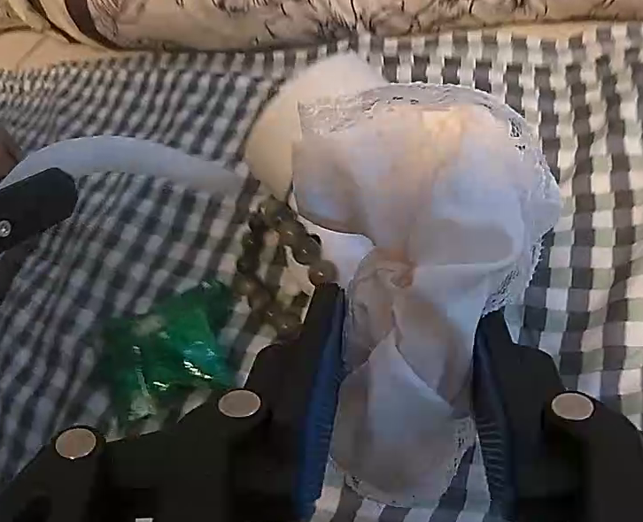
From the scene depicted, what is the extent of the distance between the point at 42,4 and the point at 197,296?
0.391m

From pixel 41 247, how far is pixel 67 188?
7.62 inches

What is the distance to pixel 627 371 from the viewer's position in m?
0.183

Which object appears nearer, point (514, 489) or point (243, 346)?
point (514, 489)

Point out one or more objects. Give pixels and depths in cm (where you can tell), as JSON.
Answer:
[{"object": "green wrapper", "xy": [166, 355], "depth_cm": 23.4}, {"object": "bunched white lace cloth", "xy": [432, 204]}]

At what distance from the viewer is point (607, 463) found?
62 millimetres

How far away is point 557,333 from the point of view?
205mm

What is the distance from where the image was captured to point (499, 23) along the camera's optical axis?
0.308 meters

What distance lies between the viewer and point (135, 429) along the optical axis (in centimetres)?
23.7

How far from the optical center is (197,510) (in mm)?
63

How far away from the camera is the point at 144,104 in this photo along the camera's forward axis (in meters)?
0.398

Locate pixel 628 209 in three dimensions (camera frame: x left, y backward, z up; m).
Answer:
(-0.136, -0.216, 0.019)

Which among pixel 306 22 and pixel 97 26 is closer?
pixel 306 22

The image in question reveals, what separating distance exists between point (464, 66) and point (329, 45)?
10.2 centimetres

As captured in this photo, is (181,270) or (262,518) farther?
(181,270)

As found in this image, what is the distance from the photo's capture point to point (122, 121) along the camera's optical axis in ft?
1.297

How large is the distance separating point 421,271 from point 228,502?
5.4 cm

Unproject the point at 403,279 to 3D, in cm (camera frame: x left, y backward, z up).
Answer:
(-1.5, -10.3, -0.4)
